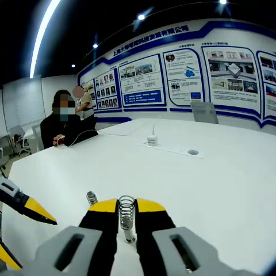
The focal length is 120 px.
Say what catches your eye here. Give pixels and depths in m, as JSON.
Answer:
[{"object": "seated person", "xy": [62, 123], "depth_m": 0.813}]

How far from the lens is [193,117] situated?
200.2 cm

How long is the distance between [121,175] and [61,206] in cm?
17.5

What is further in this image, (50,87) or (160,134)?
(50,87)

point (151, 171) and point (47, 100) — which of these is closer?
point (151, 171)

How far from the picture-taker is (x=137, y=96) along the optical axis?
8.595 feet

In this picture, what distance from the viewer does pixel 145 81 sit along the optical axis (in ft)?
7.691

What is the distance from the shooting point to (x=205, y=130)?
0.667m

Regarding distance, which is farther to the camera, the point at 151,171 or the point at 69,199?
the point at 151,171

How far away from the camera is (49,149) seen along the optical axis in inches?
21.89

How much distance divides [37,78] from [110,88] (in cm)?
302.3

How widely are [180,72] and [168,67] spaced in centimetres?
24.9

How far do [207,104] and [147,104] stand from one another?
4.739 feet

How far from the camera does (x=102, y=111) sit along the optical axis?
3.623 m

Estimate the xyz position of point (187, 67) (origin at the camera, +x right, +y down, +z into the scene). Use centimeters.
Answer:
(87.3, -121.5, 171.3)

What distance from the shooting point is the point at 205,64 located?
58.86 inches

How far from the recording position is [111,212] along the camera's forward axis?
2.85 inches

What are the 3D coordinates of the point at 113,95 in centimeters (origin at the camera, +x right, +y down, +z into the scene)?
(-64.2, -116.2, 307.4)
